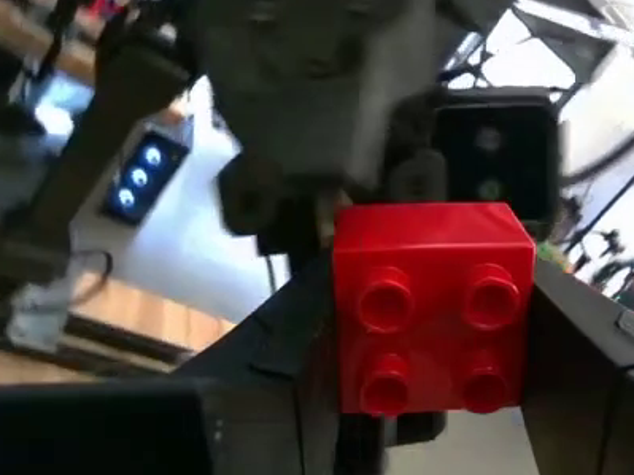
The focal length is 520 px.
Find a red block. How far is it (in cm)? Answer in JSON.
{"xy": [436, 259], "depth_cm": 8.5}
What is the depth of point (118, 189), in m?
2.310
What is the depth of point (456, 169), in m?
0.182
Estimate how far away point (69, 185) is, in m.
0.522
